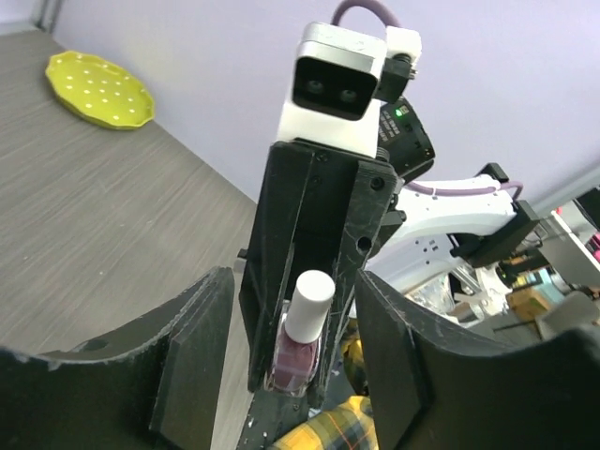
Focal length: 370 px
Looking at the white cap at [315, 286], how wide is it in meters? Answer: 0.015
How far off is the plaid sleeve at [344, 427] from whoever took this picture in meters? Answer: 0.570
